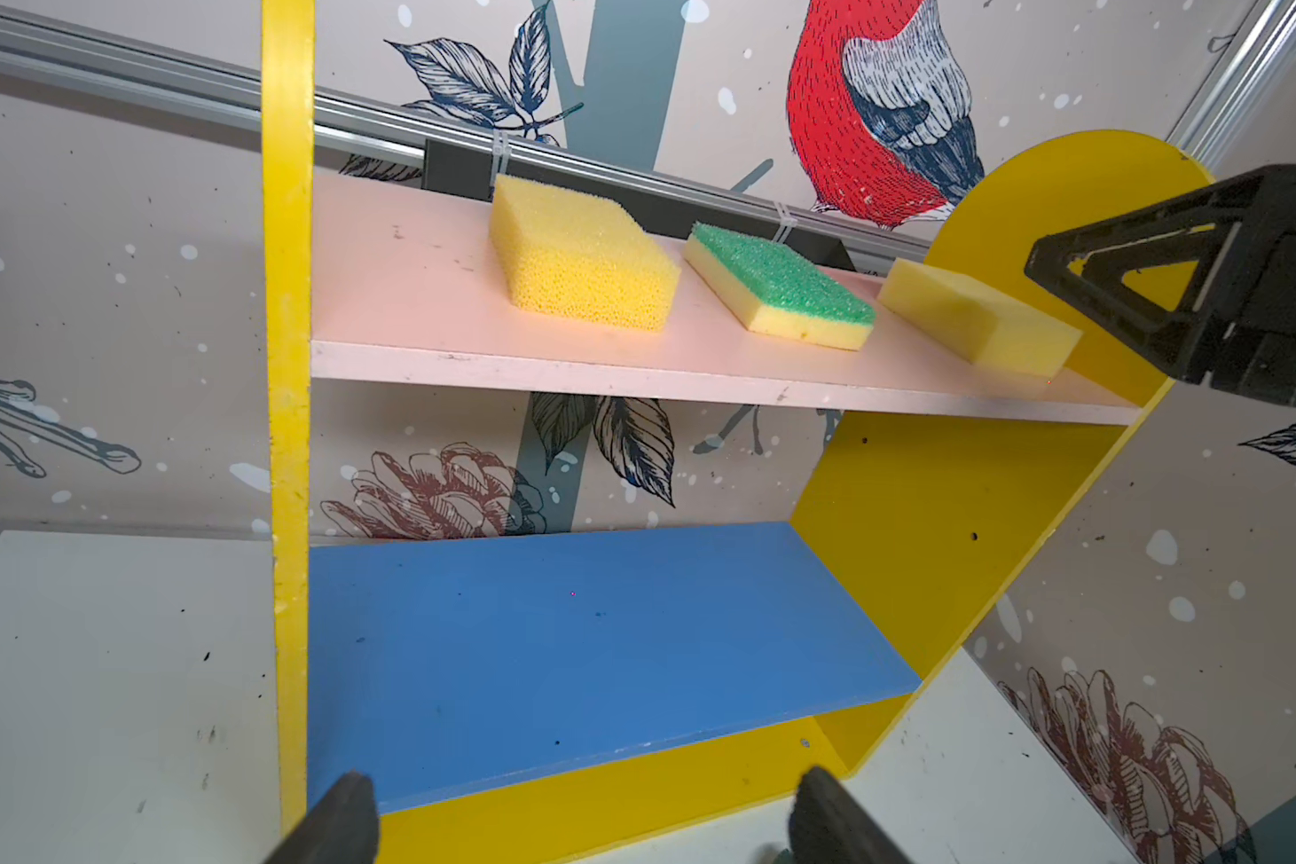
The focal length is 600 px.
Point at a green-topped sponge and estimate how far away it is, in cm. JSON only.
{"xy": [774, 290], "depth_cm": 30.0}
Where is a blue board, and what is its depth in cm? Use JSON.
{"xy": [521, 659], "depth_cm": 43.9}
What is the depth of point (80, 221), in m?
0.50
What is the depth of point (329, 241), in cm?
25.3
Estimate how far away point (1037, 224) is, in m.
0.44
